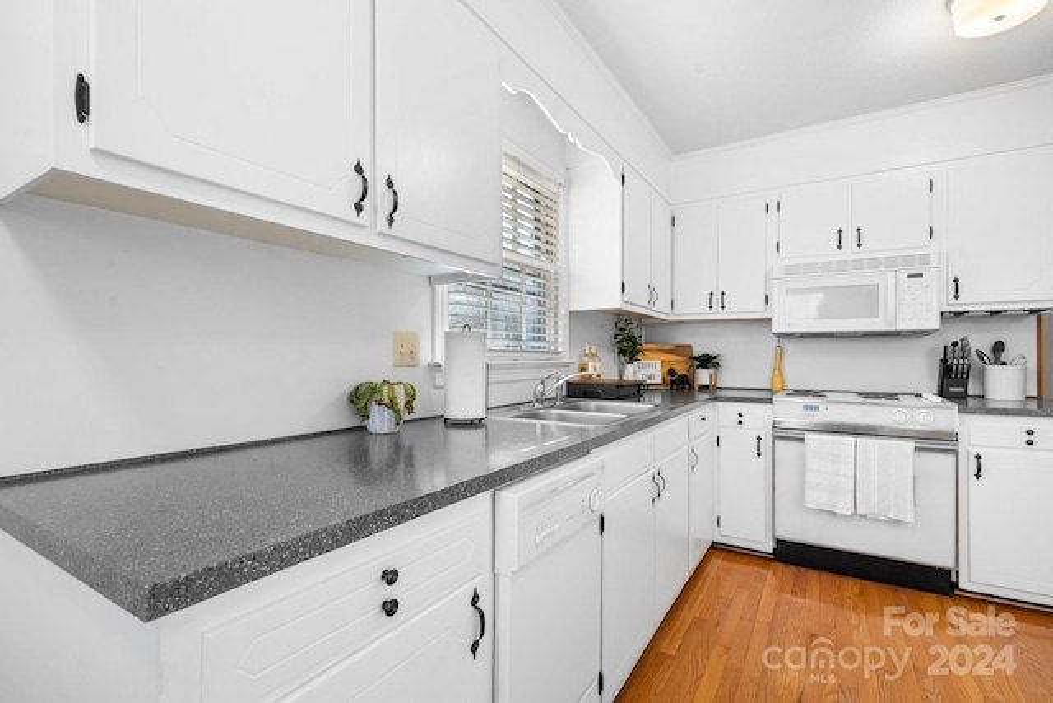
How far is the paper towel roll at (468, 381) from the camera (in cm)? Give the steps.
Opposite edges: (465, 327), (465, 423)
True size ≈ 32.7 cm
Apparent size = 423 - 327 = 96 px
Focal length ≈ 510 px
Distance = focal length · true size / apparent size = 510 · 32.7 / 96 = 173.7 cm
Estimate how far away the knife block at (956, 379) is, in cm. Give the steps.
Opposite edges: (954, 361), (954, 399)
True size ≈ 21.0 cm
Apparent size = 399 - 361 = 38 px
Distance = focal length · true size / apparent size = 510 · 21.0 / 38 = 281.8 cm
